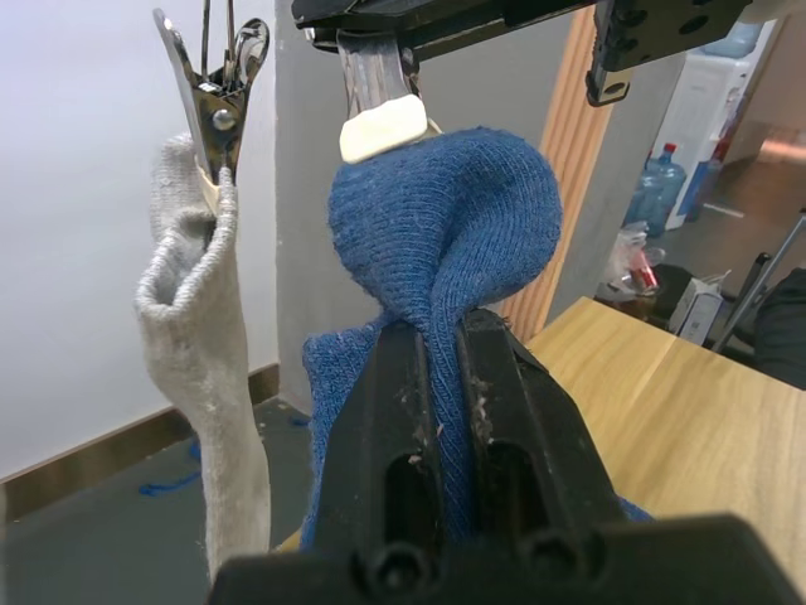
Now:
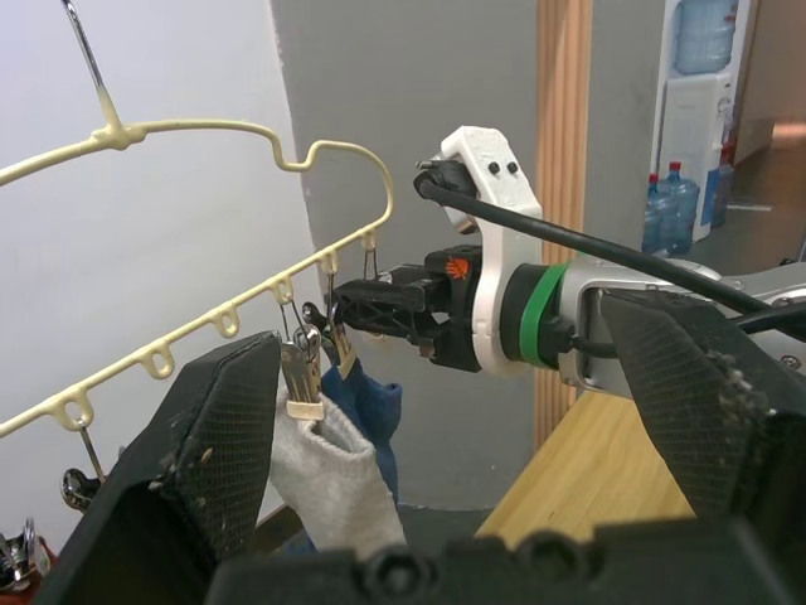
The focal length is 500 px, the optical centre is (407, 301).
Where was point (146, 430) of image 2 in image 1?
on the gripper
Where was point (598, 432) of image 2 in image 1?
[569, 362]
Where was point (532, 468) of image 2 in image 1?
hidden
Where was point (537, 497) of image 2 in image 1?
hidden
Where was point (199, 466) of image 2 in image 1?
on the gripper
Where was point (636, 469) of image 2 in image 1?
[607, 410]
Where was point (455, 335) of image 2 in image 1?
moved
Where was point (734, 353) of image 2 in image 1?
on the gripper
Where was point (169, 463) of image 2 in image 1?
on the gripper
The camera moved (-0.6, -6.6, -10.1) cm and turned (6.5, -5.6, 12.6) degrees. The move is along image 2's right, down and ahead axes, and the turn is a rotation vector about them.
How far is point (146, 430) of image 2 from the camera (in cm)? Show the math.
In image 1: it moves with the camera, so can't triangulate
Depth by eye: about 6.9 cm
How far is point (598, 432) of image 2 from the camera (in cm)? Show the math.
In image 1: (569, 362)
Lens distortion: small
Without the rotation = (569, 362) rotated by (-6.5, 5.6, -12.6) degrees = (644, 379)
Disparity in y = 379 - 432 = -53 px
Pixels from centre = 379 - 301 = 78 px
Depth = (focal length * move down - pixels from centre * move ahead) / disparity = (500 * (-6.6) - 78 * (-10.1)) / (-53) = (-3300 - (-787.8)) / (-53) = -2512.2 / (-53) = 47.4 cm
